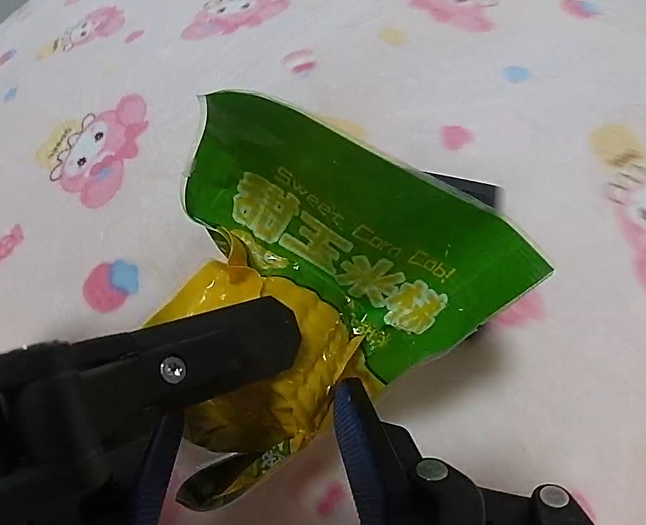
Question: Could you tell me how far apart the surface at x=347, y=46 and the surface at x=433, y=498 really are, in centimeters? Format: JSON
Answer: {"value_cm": 25}

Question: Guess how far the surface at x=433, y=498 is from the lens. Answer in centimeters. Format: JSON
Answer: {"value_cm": 7}

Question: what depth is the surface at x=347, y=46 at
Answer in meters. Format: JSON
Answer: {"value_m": 0.25}

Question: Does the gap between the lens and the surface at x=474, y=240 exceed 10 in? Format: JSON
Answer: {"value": false}

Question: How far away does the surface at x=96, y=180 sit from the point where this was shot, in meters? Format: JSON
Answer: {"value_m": 0.23}

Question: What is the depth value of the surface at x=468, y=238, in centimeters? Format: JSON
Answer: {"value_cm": 11}

